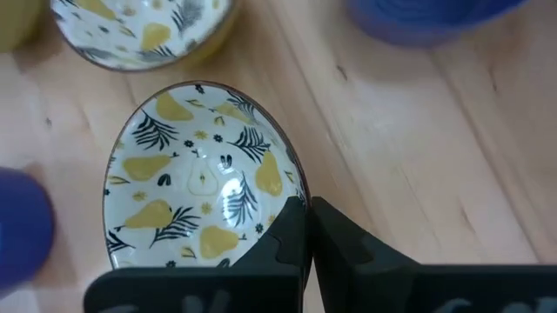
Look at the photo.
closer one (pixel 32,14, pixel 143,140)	Pixel 143,140.
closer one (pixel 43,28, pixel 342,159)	Pixel 342,159.
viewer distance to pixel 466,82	17.3 cm.
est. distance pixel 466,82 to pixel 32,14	30.4 cm.
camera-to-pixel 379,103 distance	18.1 cm.
